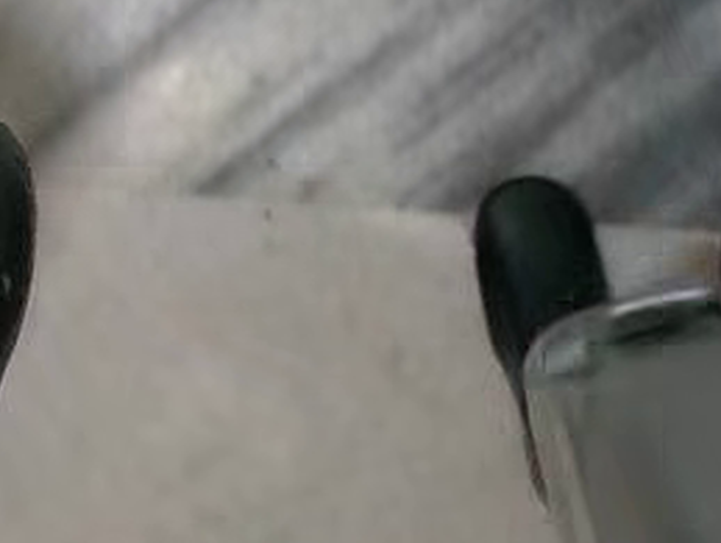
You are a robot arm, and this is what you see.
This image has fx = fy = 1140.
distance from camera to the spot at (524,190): 64.1 cm
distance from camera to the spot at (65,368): 68.4 cm
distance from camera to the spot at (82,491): 69.6 cm
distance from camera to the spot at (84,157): 66.3 cm
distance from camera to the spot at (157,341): 67.8 cm
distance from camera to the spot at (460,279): 66.1 cm
